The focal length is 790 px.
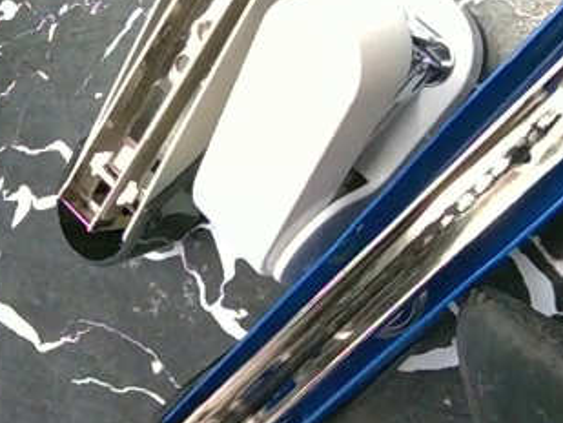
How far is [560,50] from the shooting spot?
0.473 feet

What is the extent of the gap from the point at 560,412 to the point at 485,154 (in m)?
0.057

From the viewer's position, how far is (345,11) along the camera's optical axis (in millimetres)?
126

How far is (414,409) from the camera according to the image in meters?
0.176

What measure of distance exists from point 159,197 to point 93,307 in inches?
2.23

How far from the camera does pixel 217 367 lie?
17.8cm

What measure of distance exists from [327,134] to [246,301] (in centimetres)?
7.3

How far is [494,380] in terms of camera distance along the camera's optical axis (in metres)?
0.132

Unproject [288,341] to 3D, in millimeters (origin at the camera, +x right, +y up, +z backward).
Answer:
(1, -28, -171)

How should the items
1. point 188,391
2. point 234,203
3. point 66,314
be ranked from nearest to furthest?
point 234,203 < point 188,391 < point 66,314

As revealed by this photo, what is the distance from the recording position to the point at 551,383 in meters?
0.109

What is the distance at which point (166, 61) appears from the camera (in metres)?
0.172

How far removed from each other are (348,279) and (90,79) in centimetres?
9.7

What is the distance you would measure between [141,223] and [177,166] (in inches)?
0.67

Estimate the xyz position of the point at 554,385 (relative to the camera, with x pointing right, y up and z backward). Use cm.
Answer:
(3.7, -2.3, -10.8)

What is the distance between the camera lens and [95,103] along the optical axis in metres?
0.212

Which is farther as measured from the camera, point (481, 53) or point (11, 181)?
point (11, 181)

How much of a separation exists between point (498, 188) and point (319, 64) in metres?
0.043

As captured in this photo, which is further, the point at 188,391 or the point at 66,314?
the point at 66,314

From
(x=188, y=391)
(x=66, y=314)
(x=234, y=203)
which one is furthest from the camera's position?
(x=66, y=314)

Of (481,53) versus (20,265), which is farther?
(20,265)

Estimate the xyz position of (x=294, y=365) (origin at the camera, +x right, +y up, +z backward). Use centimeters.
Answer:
(0.2, -3.3, -17.2)

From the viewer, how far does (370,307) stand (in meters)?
0.162
